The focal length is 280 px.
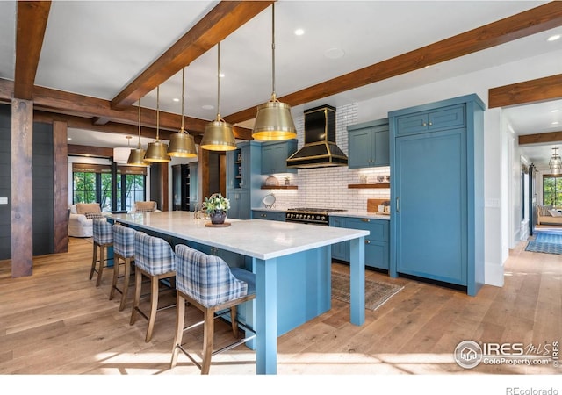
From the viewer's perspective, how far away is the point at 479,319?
2.67m

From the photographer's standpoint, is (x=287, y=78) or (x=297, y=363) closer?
(x=297, y=363)

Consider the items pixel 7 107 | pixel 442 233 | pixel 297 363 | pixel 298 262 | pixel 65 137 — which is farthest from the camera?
pixel 65 137

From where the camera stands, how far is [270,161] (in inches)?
242

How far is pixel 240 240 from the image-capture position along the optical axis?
2.10 m

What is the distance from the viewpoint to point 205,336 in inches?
70.5

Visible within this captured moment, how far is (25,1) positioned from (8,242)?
15.3 feet

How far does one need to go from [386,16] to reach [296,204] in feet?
13.1

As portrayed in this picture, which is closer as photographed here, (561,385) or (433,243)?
(561,385)

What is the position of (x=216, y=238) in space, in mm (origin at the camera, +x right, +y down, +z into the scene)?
(-507, 321, 2207)

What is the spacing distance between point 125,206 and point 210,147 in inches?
386

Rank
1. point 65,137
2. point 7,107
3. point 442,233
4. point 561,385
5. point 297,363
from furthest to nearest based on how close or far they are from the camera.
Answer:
point 65,137 → point 7,107 → point 442,233 → point 297,363 → point 561,385

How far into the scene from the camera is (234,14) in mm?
2246

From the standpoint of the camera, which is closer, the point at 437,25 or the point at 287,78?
the point at 437,25

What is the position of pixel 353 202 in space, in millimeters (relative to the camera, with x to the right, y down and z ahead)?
(1310, 87, 5078)

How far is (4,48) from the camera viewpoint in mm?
3127

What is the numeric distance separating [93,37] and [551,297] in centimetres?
575

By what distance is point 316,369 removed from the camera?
1944 mm

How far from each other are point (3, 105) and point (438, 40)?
6682mm

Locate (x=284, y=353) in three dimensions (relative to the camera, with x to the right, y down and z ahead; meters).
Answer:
(0.03, 1.19, 2.14)

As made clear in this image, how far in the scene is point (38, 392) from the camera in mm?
1271

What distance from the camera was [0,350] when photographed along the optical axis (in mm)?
2186

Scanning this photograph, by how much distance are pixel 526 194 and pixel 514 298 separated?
8218mm
